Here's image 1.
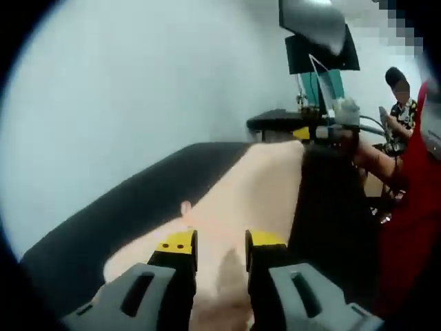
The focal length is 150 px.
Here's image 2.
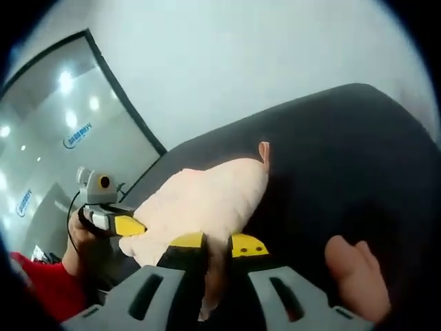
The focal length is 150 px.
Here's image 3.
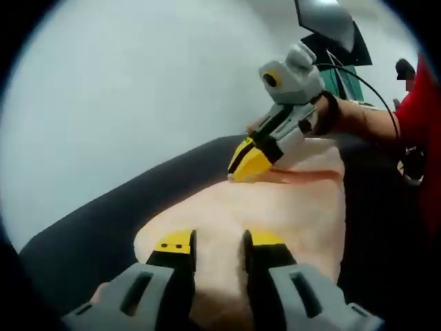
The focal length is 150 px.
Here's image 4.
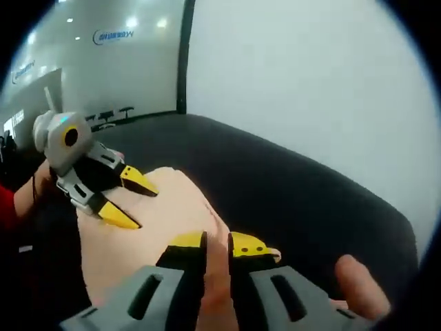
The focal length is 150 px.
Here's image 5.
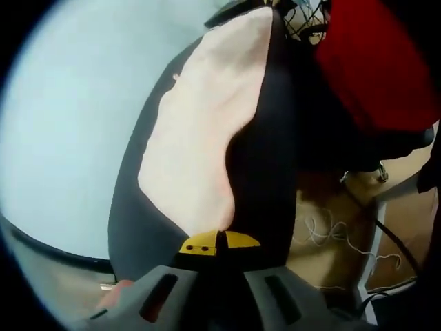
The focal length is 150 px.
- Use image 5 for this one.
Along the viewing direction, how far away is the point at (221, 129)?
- Around 166 millimeters
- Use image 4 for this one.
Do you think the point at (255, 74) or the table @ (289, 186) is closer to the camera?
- The table @ (289, 186)
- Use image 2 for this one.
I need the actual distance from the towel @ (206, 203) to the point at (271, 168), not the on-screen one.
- Around 144 millimeters
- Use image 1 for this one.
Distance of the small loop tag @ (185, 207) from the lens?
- Around 259 millimeters
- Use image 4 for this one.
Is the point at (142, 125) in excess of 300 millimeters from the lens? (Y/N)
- Y
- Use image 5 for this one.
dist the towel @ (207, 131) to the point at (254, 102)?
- Around 68 millimeters
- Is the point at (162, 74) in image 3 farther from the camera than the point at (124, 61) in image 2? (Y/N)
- N
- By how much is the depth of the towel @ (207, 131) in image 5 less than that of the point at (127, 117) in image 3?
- 209 millimeters
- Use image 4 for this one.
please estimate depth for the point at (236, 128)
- Around 568 millimeters
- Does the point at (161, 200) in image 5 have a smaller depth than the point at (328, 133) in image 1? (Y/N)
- Y
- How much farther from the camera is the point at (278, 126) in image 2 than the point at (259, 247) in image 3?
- 263 millimeters
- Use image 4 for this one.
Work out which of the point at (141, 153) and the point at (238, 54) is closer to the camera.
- The point at (141, 153)
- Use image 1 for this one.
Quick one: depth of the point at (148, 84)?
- Around 474 millimeters
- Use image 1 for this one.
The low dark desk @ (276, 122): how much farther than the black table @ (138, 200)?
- Around 789 millimeters
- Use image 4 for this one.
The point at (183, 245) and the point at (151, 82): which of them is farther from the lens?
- The point at (151, 82)
